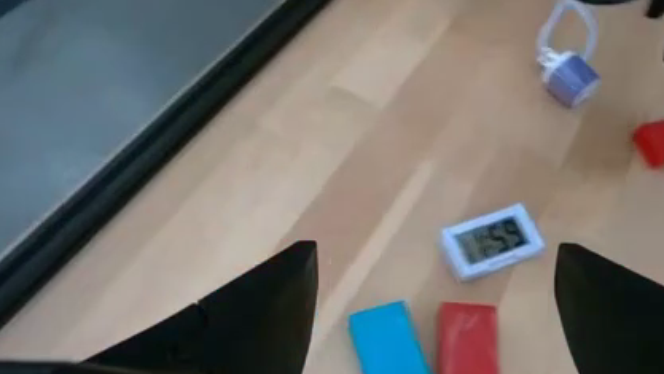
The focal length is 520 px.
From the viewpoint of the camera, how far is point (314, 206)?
0.358m

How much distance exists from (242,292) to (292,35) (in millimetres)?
380

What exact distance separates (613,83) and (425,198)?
0.214m

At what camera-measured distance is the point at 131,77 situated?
4.982ft

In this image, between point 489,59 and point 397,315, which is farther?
point 489,59

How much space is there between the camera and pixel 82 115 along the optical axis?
144.9 cm

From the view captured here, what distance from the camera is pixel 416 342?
298 mm

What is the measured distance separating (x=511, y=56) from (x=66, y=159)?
1.254 meters

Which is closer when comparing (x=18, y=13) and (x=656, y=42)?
(x=656, y=42)

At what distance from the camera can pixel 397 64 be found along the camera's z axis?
427 mm

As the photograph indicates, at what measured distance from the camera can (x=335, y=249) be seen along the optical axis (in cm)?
34.3

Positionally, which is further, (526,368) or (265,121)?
(265,121)

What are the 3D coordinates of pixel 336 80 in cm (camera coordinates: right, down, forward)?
(0.5, -8.6, 41.5)

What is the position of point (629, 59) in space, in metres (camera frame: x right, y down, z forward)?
(0.272, -0.117, 0.440)

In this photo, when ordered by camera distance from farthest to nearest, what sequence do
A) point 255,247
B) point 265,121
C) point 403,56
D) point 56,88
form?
point 56,88 → point 403,56 → point 265,121 → point 255,247

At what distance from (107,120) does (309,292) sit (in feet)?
4.860

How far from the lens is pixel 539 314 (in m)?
0.323

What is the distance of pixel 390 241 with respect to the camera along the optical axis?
1.137 ft

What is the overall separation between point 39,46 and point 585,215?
163.7cm

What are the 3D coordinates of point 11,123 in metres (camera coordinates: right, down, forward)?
(-0.829, -0.168, 1.429)

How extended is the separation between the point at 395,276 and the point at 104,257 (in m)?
0.183

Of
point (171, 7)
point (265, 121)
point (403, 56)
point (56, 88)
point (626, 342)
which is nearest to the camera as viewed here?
point (626, 342)

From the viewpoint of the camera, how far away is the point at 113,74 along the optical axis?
4.996ft
